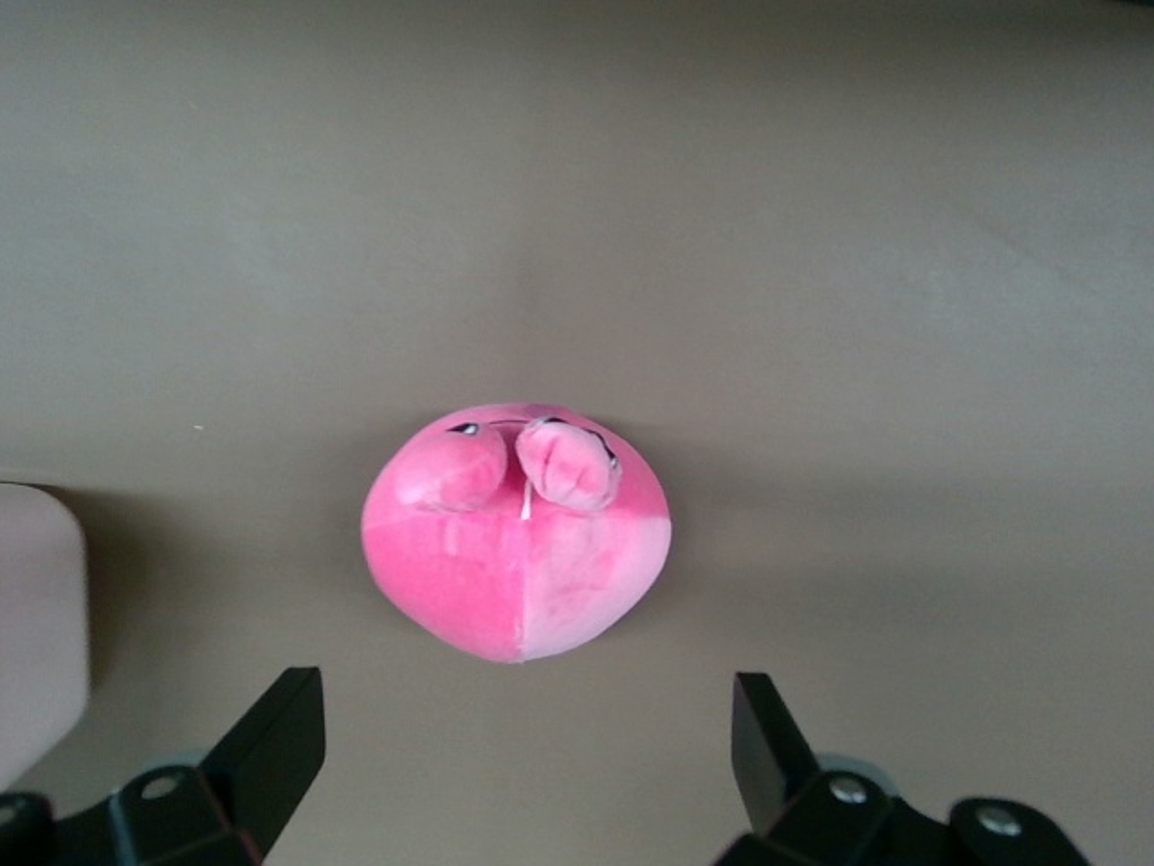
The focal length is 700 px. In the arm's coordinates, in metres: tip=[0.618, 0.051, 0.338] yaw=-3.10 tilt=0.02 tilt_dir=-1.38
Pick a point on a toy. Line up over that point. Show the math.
Toy: pixel (514, 524)
Going straight down, the gripper lands at: (558, 511)
Offset right in the picture ≈ -0.022 m
Offset up in the picture ≈ -0.006 m
Picture right, in the arm's axes = (cos(yaw), sin(yaw)) = (cos(-3.10), sin(-3.10)) = (-0.999, -0.042)
Picture up, in the arm's axes = (-sin(yaw), cos(yaw)) = (0.042, -0.999)
Move = offset right * picture right + offset up * picture up = -0.022 * (-0.999, -0.042) + (-0.006) * (0.042, -0.999) = (0.022, 0.007) m
New position = tip + move = (0.618, 0.051) + (0.022, 0.007) = (0.640, 0.058) m
Length of the move = sqrt(0.022^2 + 0.007^2) = 0.023 m
Already lined up (within 0.02 m)? 0.023 >= 0.02, so no
